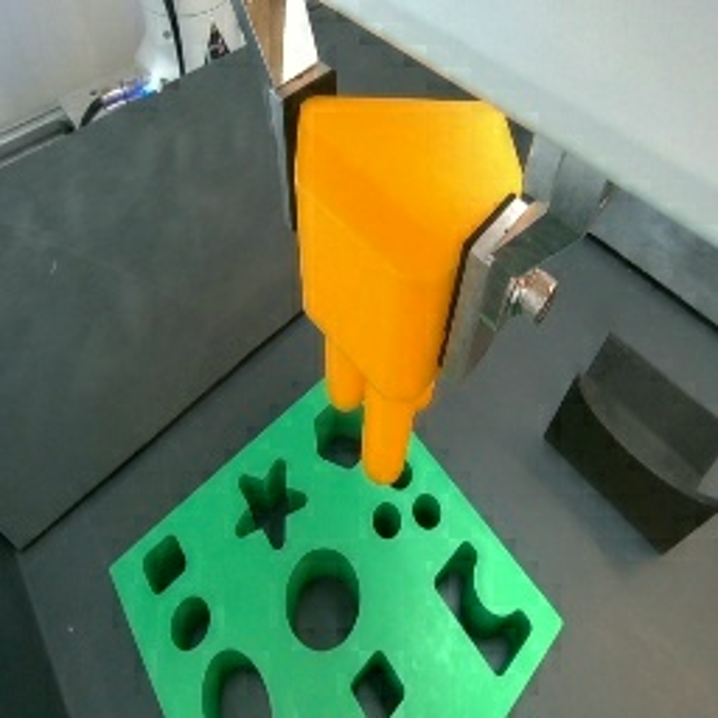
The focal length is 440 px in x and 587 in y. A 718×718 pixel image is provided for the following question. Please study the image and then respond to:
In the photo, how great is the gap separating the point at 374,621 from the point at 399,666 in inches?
1.04

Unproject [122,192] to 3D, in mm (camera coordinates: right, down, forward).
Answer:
(-220, -123, 420)

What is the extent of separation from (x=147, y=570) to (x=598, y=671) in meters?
0.341

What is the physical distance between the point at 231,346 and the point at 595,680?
38.1cm

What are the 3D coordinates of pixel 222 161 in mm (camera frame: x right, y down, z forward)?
(-135, -160, 463)

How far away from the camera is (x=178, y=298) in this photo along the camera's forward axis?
0.432m

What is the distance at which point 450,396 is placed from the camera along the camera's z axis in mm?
442

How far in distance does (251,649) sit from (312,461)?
0.363 ft

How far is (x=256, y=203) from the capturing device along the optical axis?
470mm

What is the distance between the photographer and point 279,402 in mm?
439

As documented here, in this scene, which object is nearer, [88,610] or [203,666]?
[203,666]

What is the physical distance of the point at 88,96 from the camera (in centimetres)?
70.3

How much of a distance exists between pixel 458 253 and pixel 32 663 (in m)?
0.370

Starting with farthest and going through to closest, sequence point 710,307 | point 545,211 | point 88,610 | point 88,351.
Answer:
point 710,307, point 88,351, point 88,610, point 545,211

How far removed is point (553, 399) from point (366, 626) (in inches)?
10.38

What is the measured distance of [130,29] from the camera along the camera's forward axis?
747 mm

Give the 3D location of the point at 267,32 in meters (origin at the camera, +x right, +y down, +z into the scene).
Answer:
(-0.025, -0.074, 0.131)

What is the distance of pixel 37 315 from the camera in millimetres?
383

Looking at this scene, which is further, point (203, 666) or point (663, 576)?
point (663, 576)

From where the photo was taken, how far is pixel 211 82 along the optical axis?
47.2 cm

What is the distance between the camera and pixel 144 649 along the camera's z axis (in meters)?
0.287

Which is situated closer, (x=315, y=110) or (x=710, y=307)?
(x=315, y=110)

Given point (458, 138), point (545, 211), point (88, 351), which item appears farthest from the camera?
point (88, 351)
